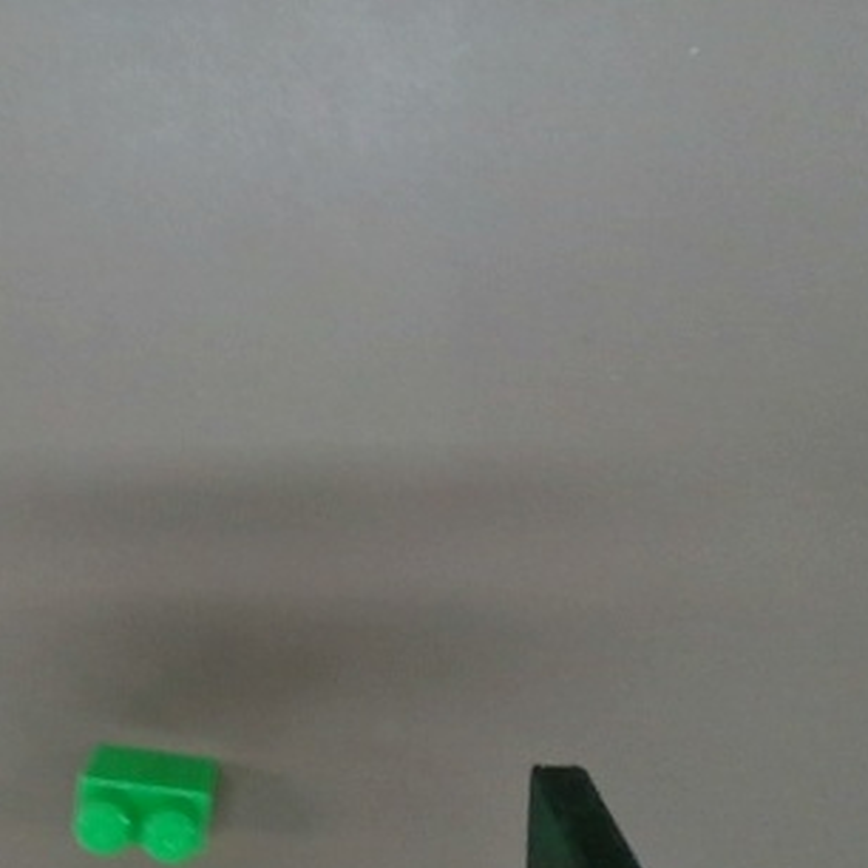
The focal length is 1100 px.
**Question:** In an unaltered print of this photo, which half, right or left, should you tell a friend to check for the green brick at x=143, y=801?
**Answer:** Left

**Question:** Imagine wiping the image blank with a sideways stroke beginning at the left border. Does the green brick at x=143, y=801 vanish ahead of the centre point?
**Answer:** Yes

